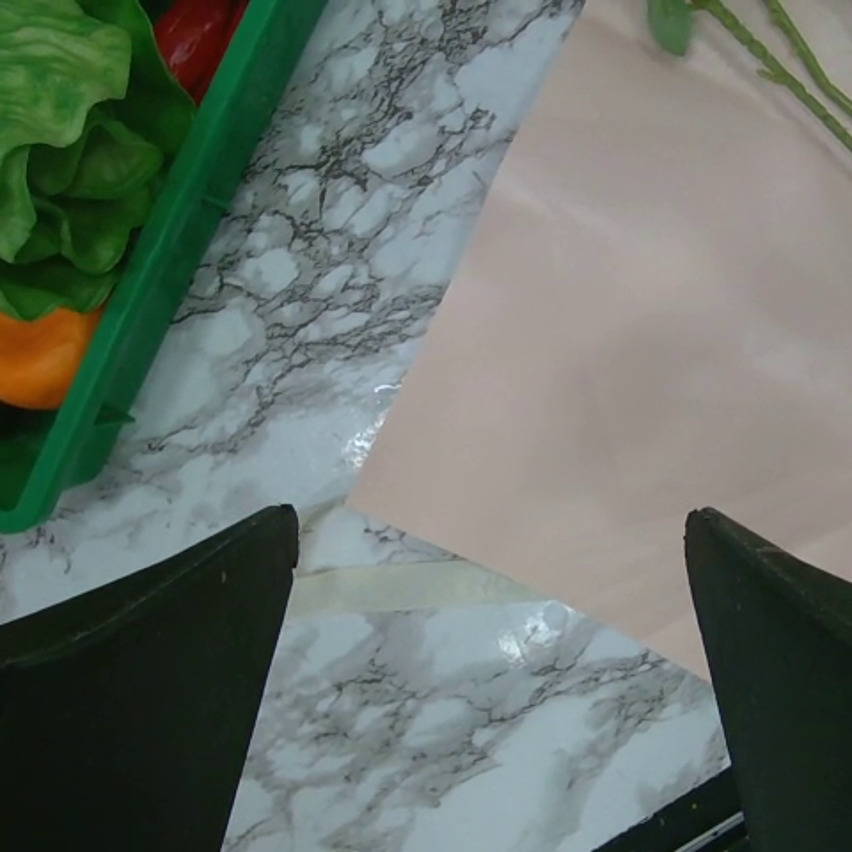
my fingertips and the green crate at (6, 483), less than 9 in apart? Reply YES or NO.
NO

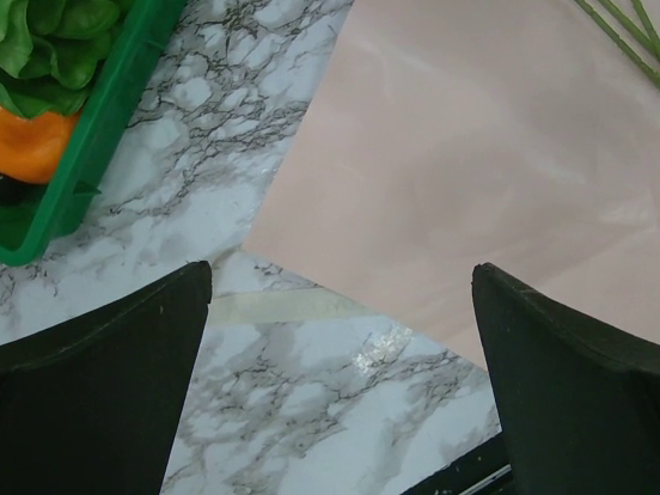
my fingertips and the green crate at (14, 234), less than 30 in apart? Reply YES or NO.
YES

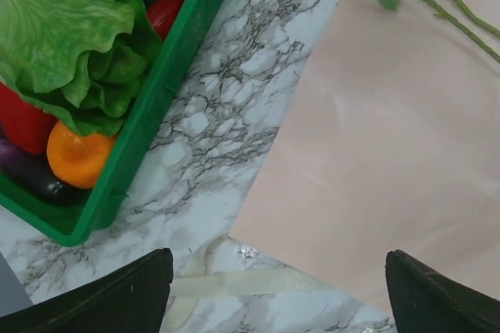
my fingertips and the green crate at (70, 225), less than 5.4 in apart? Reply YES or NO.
NO

